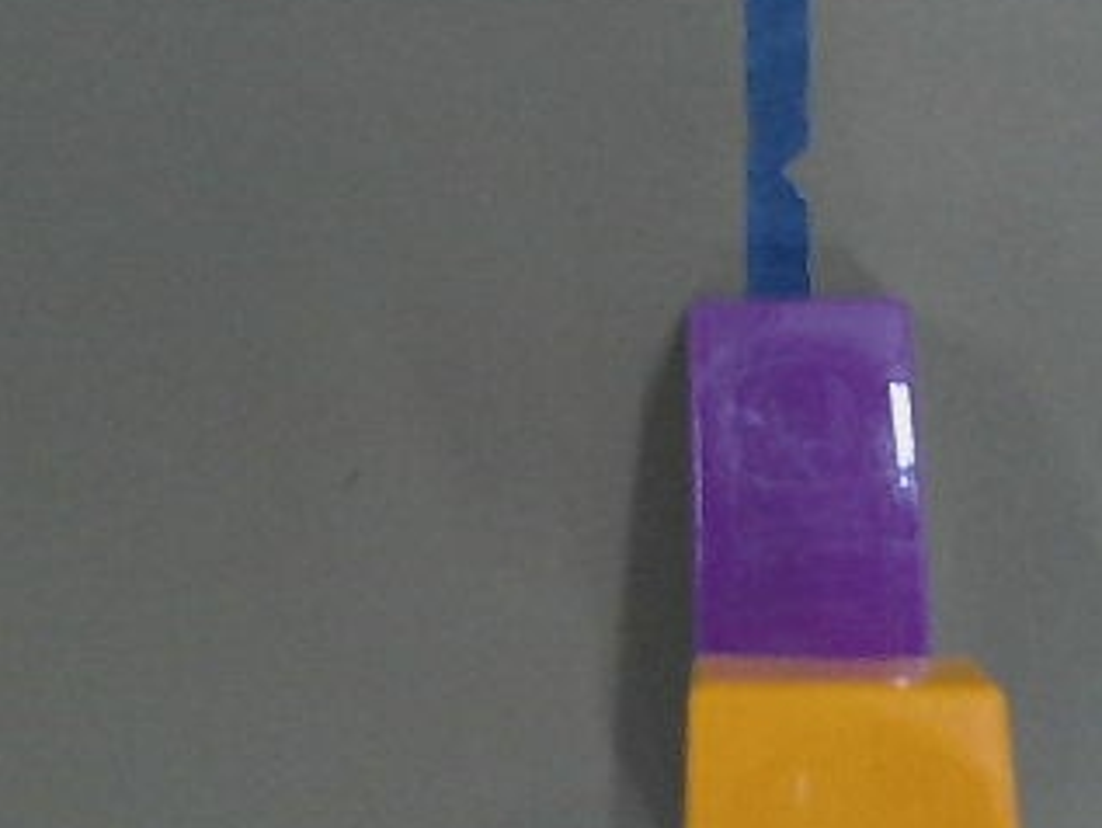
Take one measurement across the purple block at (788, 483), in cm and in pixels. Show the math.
Real span ≈ 3.0 cm
Endpoints: (694, 485), (920, 481)
Apparent span = √((920 - 694)² + (485 - 481)²) = 226 px
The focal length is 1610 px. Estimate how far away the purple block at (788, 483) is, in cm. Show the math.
Distance = focal length × real span / apparent span = 1610 × 3.0 / 226 = 21.4 cm
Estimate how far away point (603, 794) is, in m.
0.246
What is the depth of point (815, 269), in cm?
24.5
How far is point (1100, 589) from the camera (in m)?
0.247
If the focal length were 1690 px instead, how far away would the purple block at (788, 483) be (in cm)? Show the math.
Distance = focal length × real span / apparent span = 1690 × 3.0 / 226 = 22.4 cm
